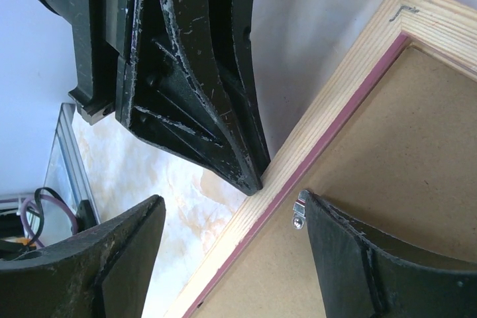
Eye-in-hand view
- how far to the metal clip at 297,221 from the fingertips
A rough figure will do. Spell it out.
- Four centimetres
